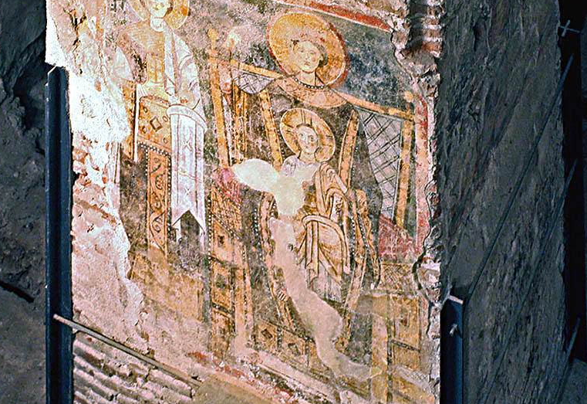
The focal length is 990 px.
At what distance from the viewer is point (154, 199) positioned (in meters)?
3.78

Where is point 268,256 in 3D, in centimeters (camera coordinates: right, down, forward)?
(-9, 19, 348)

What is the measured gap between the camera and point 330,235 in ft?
10.7

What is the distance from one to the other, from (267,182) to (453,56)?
795 mm

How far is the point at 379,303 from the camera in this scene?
10.7 feet

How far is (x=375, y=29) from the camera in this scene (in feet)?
9.64

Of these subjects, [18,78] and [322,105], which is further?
[18,78]

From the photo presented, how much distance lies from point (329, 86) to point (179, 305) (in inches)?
47.3

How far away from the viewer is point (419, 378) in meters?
3.25

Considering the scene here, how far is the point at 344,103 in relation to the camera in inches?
121

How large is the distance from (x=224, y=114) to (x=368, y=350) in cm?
94

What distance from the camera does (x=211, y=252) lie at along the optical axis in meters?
3.66

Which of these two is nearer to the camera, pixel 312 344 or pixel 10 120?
pixel 312 344

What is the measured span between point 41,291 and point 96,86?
96.4 inches

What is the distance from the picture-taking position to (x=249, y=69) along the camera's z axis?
10.8 ft

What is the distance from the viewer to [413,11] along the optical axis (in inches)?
112

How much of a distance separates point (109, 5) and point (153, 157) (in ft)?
1.92

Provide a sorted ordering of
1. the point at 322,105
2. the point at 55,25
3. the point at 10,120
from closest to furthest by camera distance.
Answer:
the point at 322,105, the point at 55,25, the point at 10,120

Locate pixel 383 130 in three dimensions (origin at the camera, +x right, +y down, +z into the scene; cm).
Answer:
(28, -22, 302)

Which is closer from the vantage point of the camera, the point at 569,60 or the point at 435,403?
the point at 435,403

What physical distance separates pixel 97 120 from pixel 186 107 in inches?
20.6

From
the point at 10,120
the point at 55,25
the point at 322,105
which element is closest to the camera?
the point at 322,105

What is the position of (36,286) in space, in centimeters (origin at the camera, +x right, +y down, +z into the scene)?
(-155, 51, 596)
